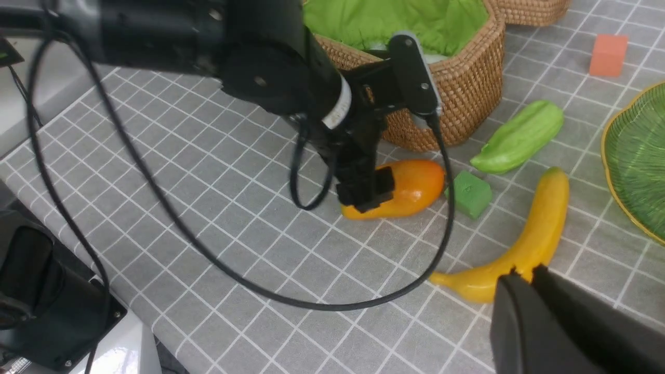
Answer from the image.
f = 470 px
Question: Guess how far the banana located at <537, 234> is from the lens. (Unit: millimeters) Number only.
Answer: 462

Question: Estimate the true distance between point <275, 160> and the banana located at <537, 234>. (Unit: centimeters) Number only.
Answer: 35.7

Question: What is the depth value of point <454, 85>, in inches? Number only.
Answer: 20.0

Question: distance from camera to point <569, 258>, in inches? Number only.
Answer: 18.7

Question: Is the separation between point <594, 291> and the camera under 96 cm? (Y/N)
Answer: Y

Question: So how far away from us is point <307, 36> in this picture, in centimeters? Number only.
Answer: 30.5

